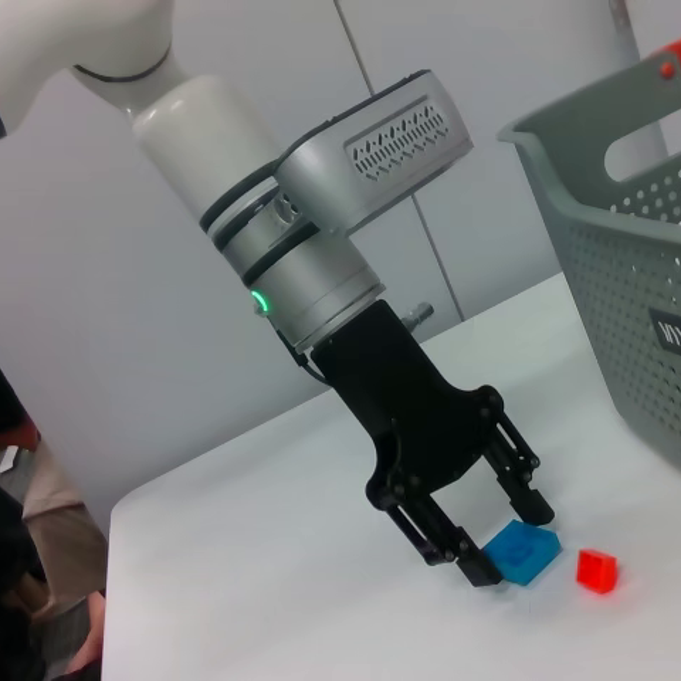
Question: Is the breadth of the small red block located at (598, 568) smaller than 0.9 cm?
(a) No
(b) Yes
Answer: a

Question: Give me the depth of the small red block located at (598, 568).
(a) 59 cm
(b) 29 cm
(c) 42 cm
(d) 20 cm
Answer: c

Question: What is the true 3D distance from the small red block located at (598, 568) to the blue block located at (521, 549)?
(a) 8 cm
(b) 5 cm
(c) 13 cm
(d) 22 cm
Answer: b

